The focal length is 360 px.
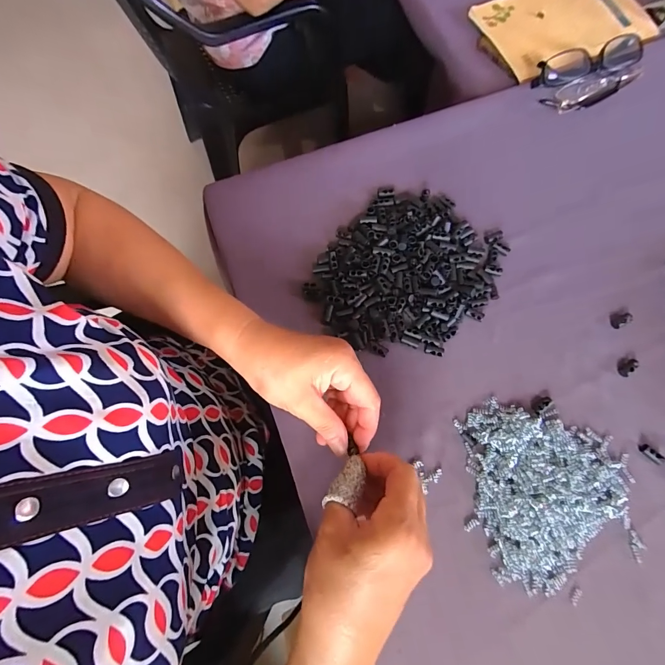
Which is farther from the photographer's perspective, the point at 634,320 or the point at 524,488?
the point at 634,320

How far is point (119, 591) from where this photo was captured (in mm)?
196

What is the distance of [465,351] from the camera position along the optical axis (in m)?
0.357

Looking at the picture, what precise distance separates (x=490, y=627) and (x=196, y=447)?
286 mm

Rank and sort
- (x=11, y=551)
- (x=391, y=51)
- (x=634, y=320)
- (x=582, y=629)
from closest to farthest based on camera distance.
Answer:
(x=11, y=551), (x=582, y=629), (x=634, y=320), (x=391, y=51)

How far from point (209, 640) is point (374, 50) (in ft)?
3.241

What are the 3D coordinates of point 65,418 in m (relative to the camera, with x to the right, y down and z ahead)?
(-0.147, 0.047, 0.198)

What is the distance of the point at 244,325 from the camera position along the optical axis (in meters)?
0.281

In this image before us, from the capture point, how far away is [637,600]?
0.985 ft

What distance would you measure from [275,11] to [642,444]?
715 mm

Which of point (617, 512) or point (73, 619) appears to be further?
point (617, 512)

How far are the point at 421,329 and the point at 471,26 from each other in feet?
1.499

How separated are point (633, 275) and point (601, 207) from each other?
0.289 ft

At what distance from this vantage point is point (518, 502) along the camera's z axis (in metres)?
0.310

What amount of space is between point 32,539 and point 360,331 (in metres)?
0.271

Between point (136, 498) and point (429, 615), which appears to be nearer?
point (136, 498)

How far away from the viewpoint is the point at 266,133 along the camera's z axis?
0.793 m

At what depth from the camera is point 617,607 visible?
300 millimetres

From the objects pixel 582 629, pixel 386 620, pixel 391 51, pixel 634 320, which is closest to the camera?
pixel 386 620

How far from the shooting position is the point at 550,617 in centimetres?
29.8

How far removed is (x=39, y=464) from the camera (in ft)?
0.611

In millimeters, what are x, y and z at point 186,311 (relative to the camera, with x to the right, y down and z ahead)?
(-115, -16, 284)

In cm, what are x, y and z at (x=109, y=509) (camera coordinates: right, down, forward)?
(-12.7, 10.1, 20.6)
